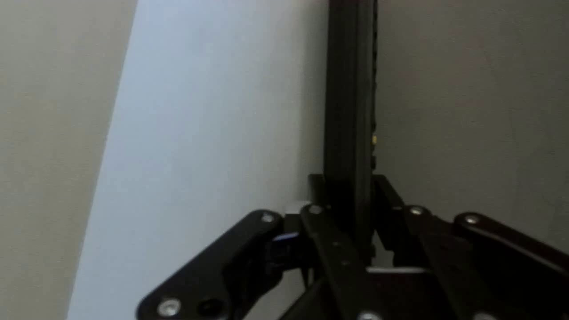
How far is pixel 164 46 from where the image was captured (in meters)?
0.206

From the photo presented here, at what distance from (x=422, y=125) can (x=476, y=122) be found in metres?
0.034

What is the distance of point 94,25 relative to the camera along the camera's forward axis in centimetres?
20.5

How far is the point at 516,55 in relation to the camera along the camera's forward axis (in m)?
0.213

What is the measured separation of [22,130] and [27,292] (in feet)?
0.303

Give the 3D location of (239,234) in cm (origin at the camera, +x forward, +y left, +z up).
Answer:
(10.9, 1.6, -2.4)

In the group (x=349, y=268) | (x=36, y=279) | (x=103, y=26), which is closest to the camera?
(x=349, y=268)

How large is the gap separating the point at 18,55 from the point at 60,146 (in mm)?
65

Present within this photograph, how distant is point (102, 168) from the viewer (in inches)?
7.59

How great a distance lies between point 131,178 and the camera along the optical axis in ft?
0.633

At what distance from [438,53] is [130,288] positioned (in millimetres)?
236

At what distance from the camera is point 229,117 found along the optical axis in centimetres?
20.1

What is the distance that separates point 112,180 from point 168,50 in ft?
0.286

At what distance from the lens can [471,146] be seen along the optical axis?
0.669 feet

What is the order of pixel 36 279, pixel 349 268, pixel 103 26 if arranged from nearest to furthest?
pixel 349 268, pixel 36 279, pixel 103 26

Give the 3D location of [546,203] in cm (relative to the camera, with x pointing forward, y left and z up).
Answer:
(19.9, -15.9, -2.6)

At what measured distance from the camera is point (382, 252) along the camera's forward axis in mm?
191

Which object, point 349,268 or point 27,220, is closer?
point 349,268

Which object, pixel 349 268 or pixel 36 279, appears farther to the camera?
pixel 36 279

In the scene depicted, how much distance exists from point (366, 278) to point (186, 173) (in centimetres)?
14.0

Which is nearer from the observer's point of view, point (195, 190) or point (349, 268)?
point (349, 268)

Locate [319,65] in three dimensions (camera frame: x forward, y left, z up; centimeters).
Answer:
(20.8, -2.1, 6.2)

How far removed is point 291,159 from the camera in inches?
7.83
